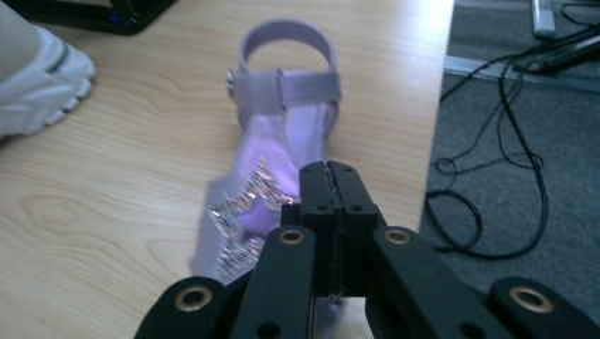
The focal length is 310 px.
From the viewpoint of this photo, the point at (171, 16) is 0.319 m away.
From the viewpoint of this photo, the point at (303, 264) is 0.062 m away.
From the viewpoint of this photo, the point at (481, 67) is 1.157 m away.
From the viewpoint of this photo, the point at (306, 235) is 0.072 m away.
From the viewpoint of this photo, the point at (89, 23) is 0.311 m away.
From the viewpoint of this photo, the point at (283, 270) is 0.060 m away.
